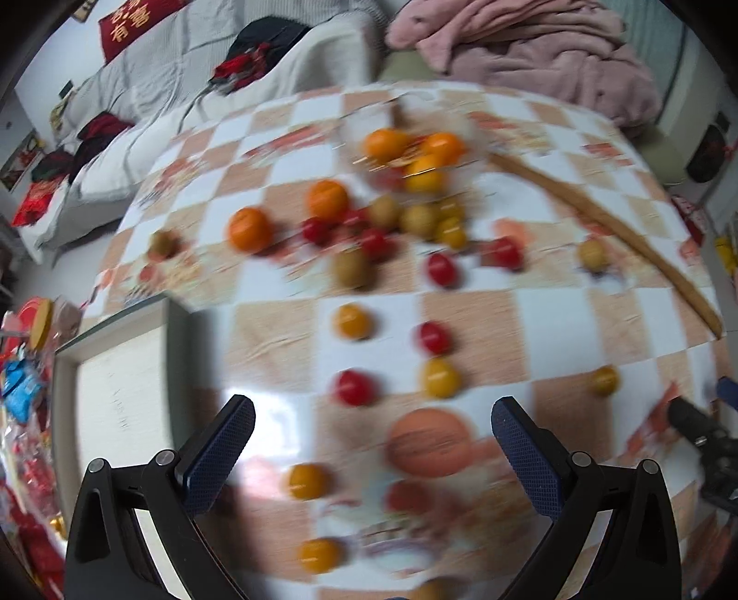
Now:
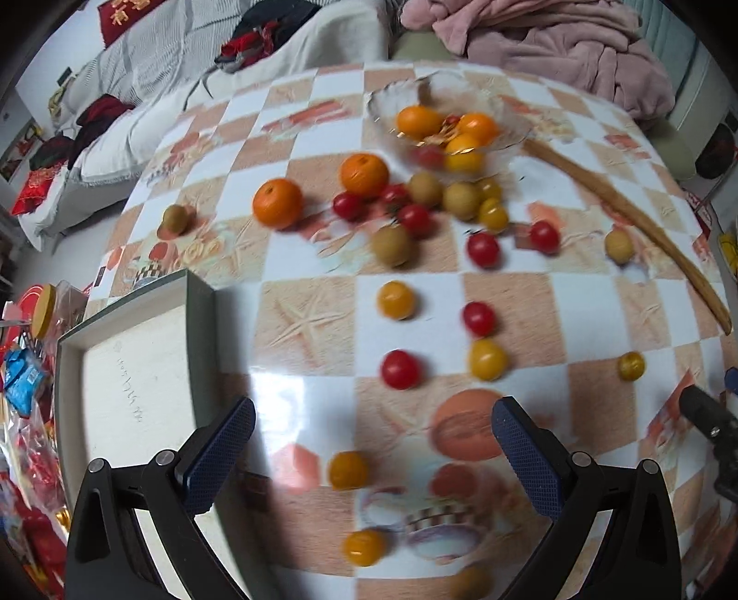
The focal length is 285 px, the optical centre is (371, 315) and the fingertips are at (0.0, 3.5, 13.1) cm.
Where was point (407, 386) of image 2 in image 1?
[360, 403]
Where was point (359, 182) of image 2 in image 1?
[322, 208]
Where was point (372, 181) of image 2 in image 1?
[334, 207]
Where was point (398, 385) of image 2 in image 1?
[352, 402]
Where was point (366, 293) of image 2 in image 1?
[326, 315]
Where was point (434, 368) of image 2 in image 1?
[387, 386]
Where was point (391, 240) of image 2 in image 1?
[347, 264]
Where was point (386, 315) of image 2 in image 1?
[343, 335]
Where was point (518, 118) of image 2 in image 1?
[488, 134]
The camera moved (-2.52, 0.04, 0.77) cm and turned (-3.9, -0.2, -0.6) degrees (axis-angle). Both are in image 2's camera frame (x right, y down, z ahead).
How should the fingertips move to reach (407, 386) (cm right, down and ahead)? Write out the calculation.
Match in image 1: (360, 403)
Lens distortion: small
With the camera's turn undone = (360, 403) rotated by (3.9, 0.2, 0.6) degrees = (360, 382)
Shift in x = 360 - 407 = -47 px
Pixels from centre = 360 - 371 = -11 px
Depth = (focal length * move right - pixels from centre * move ahead) / shift = (285 * (-2.52) - (-11) * 0.77) / (-47) = (-718.2 - (-8.47)) / (-47) = -709.73 / (-47) = 15.1 cm
Right of the camera = (x - centre x) * depth / focal length = (407 - 371) * 15.1 / 285 = 1.9 cm
Down from the camera = (y - centre y) * depth / focal length = (386 - 315) * 15.1 / 285 = 3.8 cm
From the fingertips = (right, down, depth) - fingertips = (1.9, 3.8, 15.1) - (0.0, 3.5, 13.1) = (1.9, 0.3, 2.0) cm
Would the fingertips close on that exact spot? no
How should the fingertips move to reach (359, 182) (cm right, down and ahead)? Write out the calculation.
Match in image 1: (322, 208)
Lens distortion: small
With the camera's turn undone = (322, 208) rotated by (3.9, 0.2, 0.6) degrees = (323, 185)
Shift in x = 323 - 359 = -36 px
Pixels from centre = 323 - 371 = -48 px
Depth = (focal length * move right - pixels from centre * move ahead) / shift = (285 * (-2.52) - (-48) * 0.77) / (-36) = (-718.2 - (-36.96)) / (-36) = -681.24 / (-36) = 18.9 cm
Right of the camera ≈ -0.9 cm
Down from the camera ≈ -9.6 cm
From the fingertips = (right, down, depth) - fingertips = (-0.9, -9.6, 18.9) - (0.0, 3.5, 13.1) = (-0.9, -13.1, 5.8) cm
Would the fingertips close on that exact spot? no
